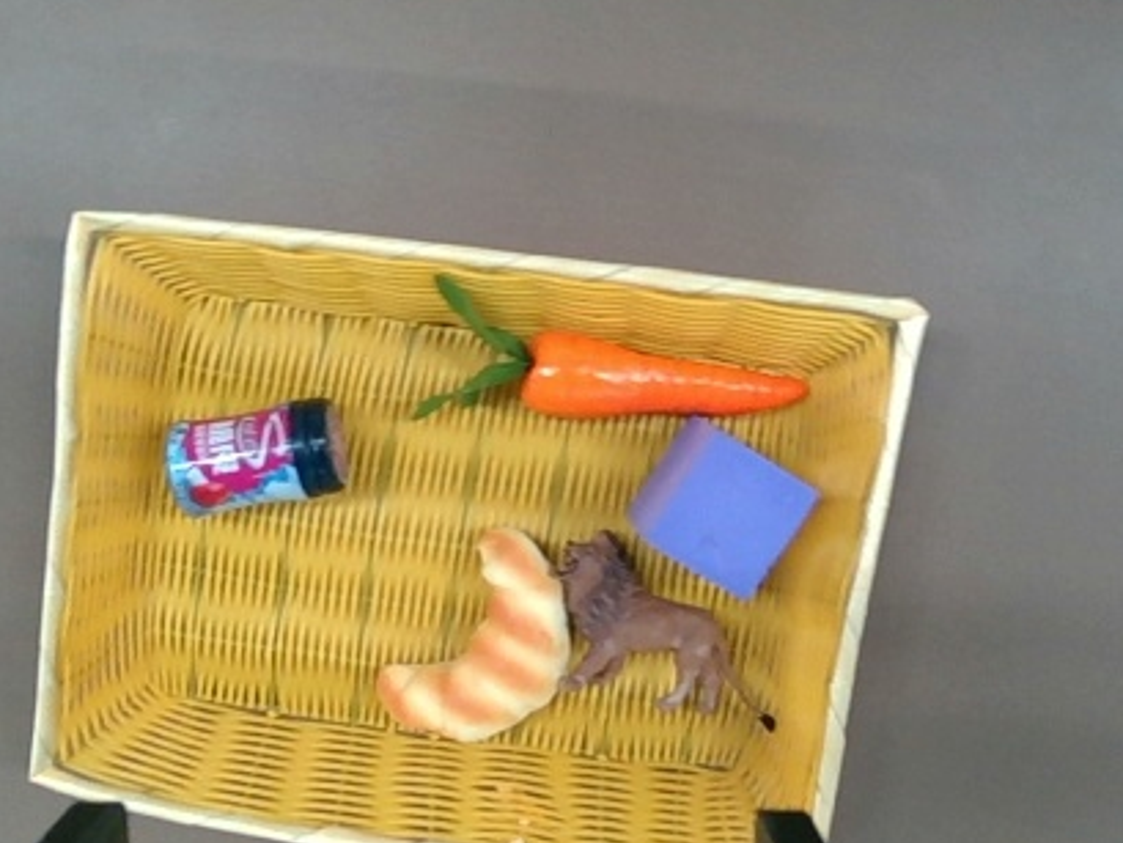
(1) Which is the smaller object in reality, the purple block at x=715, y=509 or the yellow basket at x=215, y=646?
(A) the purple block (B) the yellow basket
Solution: A
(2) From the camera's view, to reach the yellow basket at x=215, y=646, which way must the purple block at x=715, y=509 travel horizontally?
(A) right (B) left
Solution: B
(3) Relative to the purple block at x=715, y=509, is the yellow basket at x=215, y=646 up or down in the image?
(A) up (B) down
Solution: B
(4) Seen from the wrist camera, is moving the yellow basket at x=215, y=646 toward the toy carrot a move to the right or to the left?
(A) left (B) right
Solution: B
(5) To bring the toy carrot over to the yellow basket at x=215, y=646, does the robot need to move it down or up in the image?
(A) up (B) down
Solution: B
